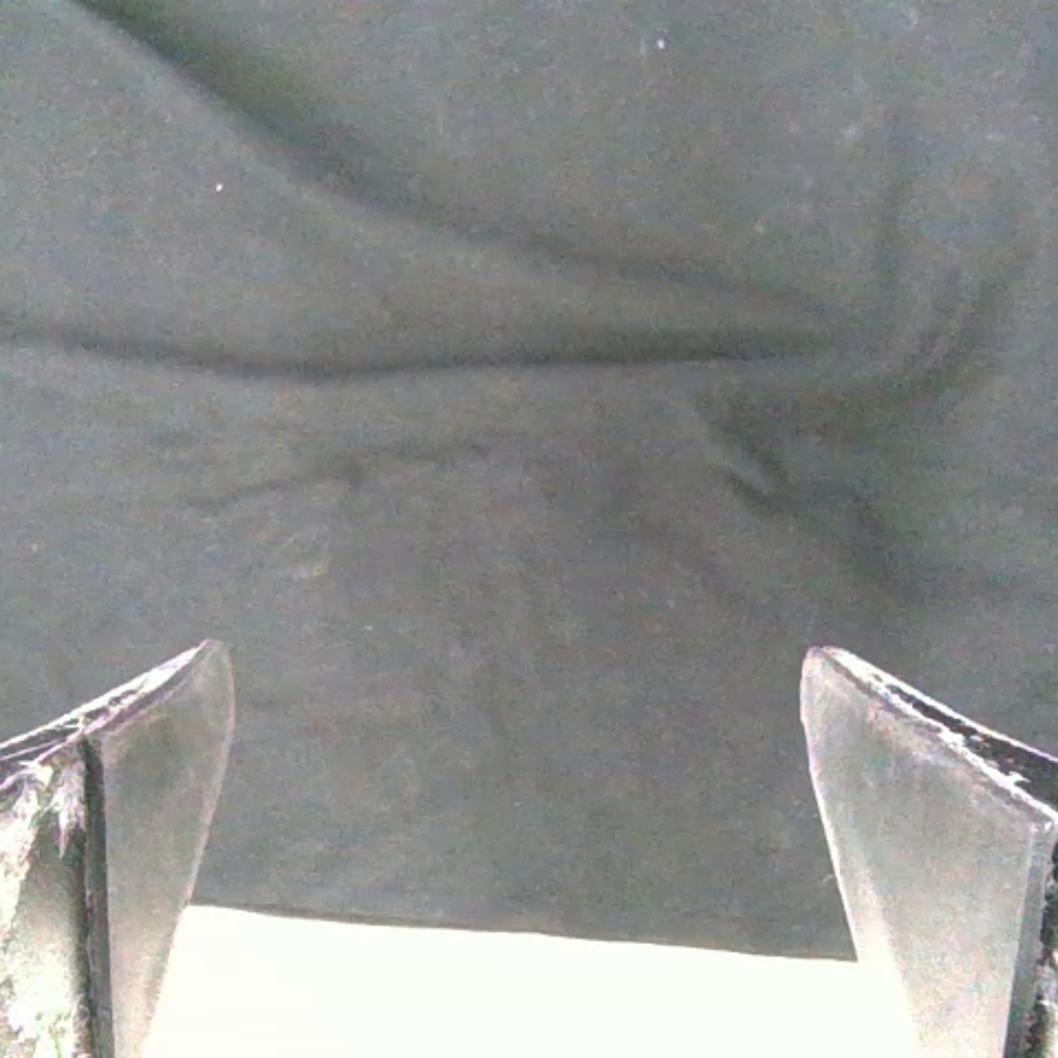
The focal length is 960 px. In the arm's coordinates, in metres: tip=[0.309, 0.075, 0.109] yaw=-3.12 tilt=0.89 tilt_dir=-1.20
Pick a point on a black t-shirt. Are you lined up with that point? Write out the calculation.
Black t-shirt: pixel (530, 358)
Going straight down, the gripper lands at: (663, 601)
Offset right in the image: about -0.035 m
Offset up in the image: about 0.060 m
Image right, in the arm's axes = (cos(yaw), sin(yaw)) = (cos(-3.12), sin(-3.12)) = (-1.000, -0.022)
Image up, in the arm's axes = (-sin(yaw), cos(yaw)) = (0.022, -1.000)
Move = offset right * image right + offset up * image up = -0.035 * (-1.000, -0.022) + 0.060 * (0.022, -1.000) = (0.036, -0.059) m
Target = tip + move = (0.309, 0.075) + (0.036, -0.059) = (0.345, 0.016) m
Distance to move = sqrt(0.036^2 + (-0.059)^2) = 0.069 m
Lined up (within 0.02 m)? 0.069 >= 0.02, so no
